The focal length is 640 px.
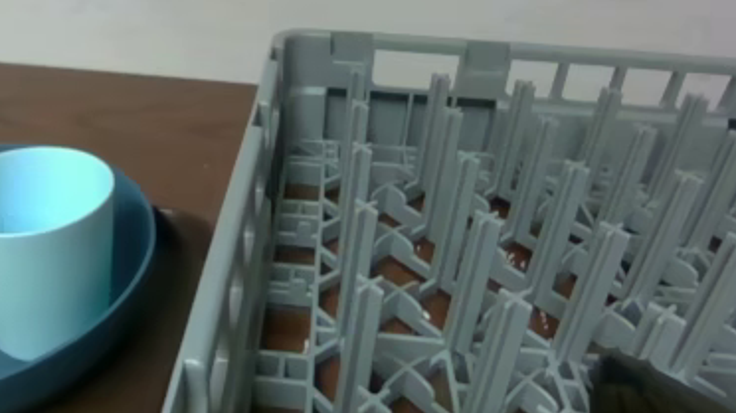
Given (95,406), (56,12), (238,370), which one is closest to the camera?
(238,370)

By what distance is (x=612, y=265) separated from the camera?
300 mm

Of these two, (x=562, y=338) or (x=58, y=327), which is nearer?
(x=58, y=327)

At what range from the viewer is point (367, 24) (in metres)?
0.574

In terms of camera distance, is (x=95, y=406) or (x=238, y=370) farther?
(x=95, y=406)

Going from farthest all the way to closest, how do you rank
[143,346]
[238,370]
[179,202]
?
[179,202] > [143,346] > [238,370]

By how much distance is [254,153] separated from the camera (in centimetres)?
29.4

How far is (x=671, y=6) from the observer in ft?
1.862

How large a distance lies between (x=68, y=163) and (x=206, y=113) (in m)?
0.263

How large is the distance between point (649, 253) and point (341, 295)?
0.556 feet

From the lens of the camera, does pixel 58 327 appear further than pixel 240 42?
No

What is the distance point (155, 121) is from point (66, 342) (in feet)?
0.914

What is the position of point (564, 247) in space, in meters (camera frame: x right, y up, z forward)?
(0.104, -0.022, 0.371)

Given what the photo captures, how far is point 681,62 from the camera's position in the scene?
454 mm

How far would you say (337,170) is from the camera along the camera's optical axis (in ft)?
1.489

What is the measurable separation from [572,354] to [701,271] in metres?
0.131

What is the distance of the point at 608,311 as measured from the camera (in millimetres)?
352

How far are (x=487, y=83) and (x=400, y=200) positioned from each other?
0.354 ft

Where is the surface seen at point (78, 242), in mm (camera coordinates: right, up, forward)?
(-120, -15, 251)

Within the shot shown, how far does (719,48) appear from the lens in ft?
1.921

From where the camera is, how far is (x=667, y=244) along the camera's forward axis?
368mm

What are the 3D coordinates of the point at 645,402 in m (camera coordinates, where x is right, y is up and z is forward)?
(0.034, -0.024, 0.087)

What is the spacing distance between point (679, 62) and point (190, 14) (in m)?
0.388
